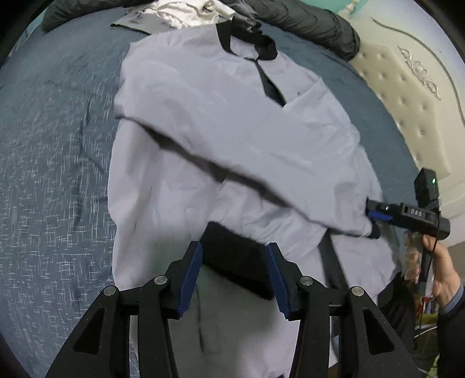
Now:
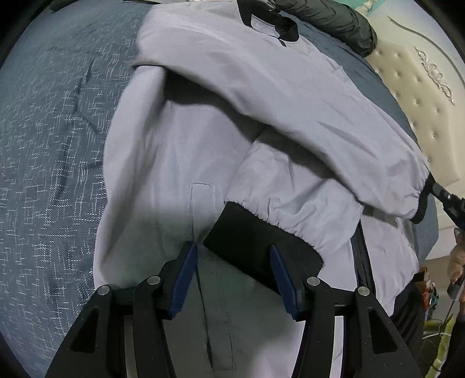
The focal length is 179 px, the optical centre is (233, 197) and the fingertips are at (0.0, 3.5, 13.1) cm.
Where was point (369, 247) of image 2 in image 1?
[340, 251]
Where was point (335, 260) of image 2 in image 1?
[304, 264]
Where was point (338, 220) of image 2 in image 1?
[302, 232]
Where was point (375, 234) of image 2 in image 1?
[345, 240]
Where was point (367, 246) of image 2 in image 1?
[337, 250]
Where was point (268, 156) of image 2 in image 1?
[238, 185]
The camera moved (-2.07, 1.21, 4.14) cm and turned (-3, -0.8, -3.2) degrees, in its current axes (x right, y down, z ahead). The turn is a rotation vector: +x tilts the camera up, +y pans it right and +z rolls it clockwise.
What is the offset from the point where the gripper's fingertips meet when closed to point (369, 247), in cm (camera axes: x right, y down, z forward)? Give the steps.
In image 1: (340, 251)
Lens distortion: too large to triangulate
Depth ~ 16.7 cm
Right of the camera ~ 16.8 cm
Down from the camera ~ 6.3 cm
Offset = (right, down, depth) - fingertips = (16.8, 6.3, 16.7) - (0.0, 3.5, 13.1) = (16.8, 2.8, 3.6) cm
Between the fingers? no
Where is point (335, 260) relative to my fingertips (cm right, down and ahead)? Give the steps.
In image 1: (304, 264)
Lens distortion: too large to triangulate
Depth ~ 13.8 cm
Right of the camera ~ 9.5 cm
Down from the camera ~ 5.9 cm
Offset = (right, down, depth) - fingertips = (9.5, 5.9, 13.8) - (0.0, 3.5, 13.1) = (9.5, 2.4, 0.7) cm
Between the fingers? no
